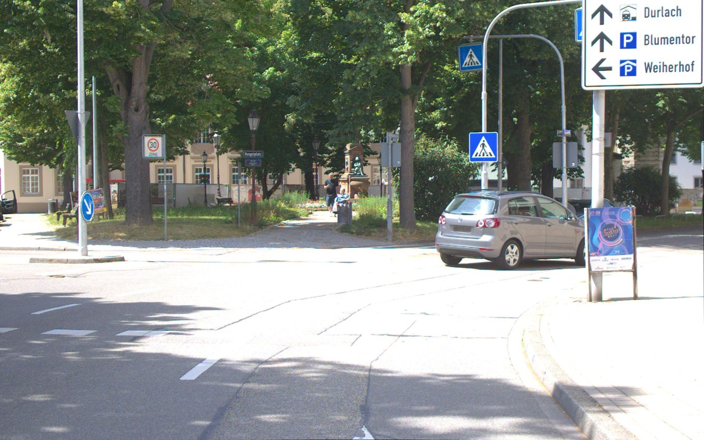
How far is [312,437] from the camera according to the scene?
7983 mm

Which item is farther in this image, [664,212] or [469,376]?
[664,212]

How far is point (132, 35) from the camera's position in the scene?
1445 inches

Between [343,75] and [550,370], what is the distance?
109 ft

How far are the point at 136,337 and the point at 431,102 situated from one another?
29.6 m

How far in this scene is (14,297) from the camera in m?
18.3

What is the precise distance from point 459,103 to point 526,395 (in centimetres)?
4007

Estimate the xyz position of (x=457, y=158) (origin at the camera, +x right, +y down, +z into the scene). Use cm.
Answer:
(405, -212, 4711)

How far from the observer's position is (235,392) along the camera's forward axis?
9957mm

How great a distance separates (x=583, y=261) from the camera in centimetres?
2805

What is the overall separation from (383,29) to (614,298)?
69.9 ft

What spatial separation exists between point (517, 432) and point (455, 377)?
262 centimetres

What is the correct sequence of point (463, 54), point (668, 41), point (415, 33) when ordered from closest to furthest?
point (668, 41), point (415, 33), point (463, 54)

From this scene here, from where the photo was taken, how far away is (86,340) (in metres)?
13.1

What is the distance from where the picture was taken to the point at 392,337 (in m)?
13.7

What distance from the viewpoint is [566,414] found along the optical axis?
8.99 meters

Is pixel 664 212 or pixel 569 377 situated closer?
pixel 569 377

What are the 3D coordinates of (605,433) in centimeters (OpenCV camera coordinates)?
(159, 134, 781)

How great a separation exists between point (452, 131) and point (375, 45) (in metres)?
14.4

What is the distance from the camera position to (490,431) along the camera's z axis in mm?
8227

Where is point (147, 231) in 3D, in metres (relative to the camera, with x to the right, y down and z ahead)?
(-5.89, 0.47, 36.64)

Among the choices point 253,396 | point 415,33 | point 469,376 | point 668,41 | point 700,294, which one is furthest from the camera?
point 415,33

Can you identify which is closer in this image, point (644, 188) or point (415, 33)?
point (415, 33)
